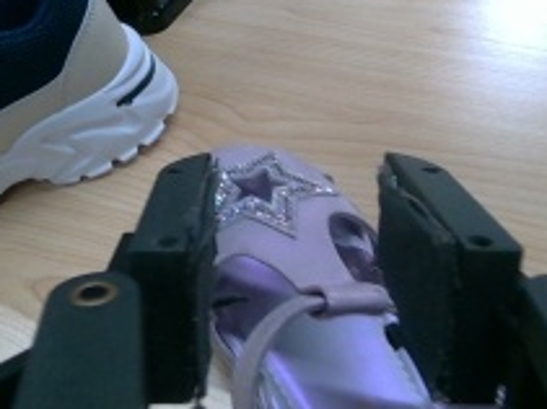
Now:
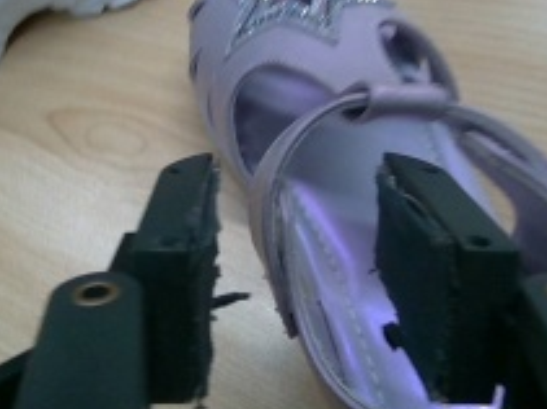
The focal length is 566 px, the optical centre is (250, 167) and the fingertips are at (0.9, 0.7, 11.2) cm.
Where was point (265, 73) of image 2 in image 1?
[238, 263]
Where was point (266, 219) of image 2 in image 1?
out of view
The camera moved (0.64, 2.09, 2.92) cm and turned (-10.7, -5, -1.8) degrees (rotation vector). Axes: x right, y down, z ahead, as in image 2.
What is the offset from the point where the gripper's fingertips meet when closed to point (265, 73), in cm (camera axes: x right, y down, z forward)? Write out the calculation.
Same point in image 1: (238, 263)
Lens distortion: small
With the camera's turn undone = (238, 263) rotated by (10.7, 5, 1.8) degrees = (286, 157)
Shift in y = 157 - 73 = 84 px
Pixels from centre = 157 - 167 = -10 px
Depth = (focal length * move down - pixels from centre * move ahead) / shift = (566 * 2.09 - (-10) * 2.92) / 84 = (1182.94 - (-29.2)) / 84 = 1212.14 / 84 = 14.4 cm
Right of the camera = (x - centre x) * depth / focal length = (265 - 250) * 14.4 / 566 = 0.4 cm
Down from the camera = (y - centre y) * depth / focal length = (73 - 167) * 14.4 / 566 = -2.4 cm
From the fingertips = (right, down, depth) - fingertips = (0.4, -2.4, 14.4) - (0.9, 0.7, 11.2) = (-0.5, -3.1, 3.2) cm
Would closing now pinch that exact spot? no
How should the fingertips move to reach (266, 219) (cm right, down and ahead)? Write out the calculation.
Same point in image 1: out of view, so can't triangulate
Depth by eye ≈ 11.9 cm
Right of the camera = (x - centre x) * depth / focal length = (266 - 250) * 11.9 / 566 = 0.3 cm
Down from the camera = (y - centre y) * depth / focal length = (219 - 167) * 11.9 / 566 = 1.1 cm
From the fingertips = (right, down, depth) - fingertips = (0.3, 1.1, 11.9) - (0.9, 0.7, 11.2) = (-0.6, 0.4, 0.7) cm
Would closing now pinch that exact spot? yes
